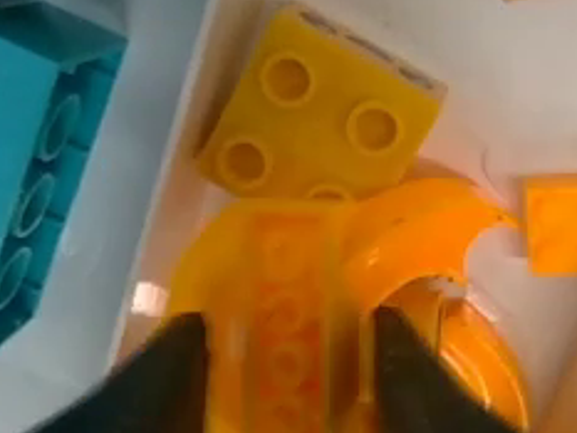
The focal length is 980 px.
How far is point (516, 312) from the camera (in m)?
0.185
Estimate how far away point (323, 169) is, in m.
0.160
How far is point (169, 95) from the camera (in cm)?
18.6
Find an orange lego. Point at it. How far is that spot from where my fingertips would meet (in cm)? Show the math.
Where the fingertips would meet: at (289, 331), depth ≈ 14.9 cm
Orange lego: at (575, 209), depth ≈ 16.8 cm
Ahead = object depth - fingertip depth = 16.8 - 14.9 = 1.9 cm
Right of the fingertips ≈ 4.8 cm
Down from the fingertips ≈ -1.9 cm
Distance = √(ahead² + right² + down²) = √(1.9² + 4.8² + (-1.9)²) = 5.5 cm
